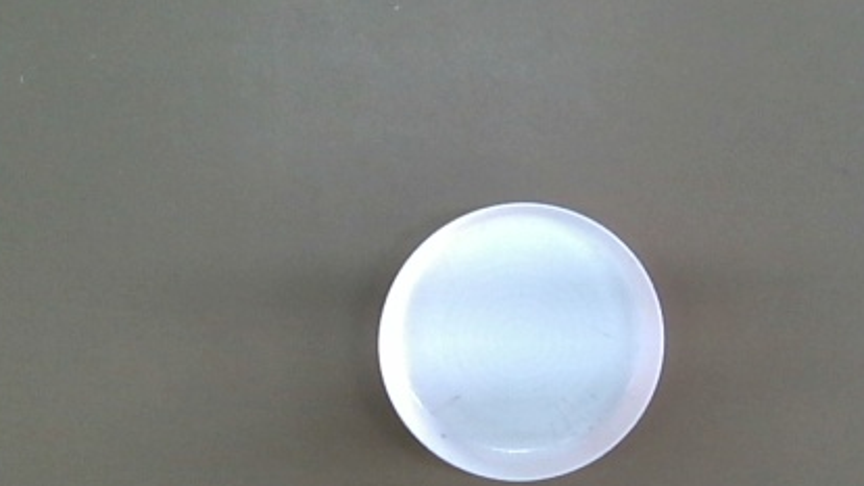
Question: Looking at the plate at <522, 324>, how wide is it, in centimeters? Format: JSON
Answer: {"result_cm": 18.4}

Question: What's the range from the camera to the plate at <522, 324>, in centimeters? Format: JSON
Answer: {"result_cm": 53.3}

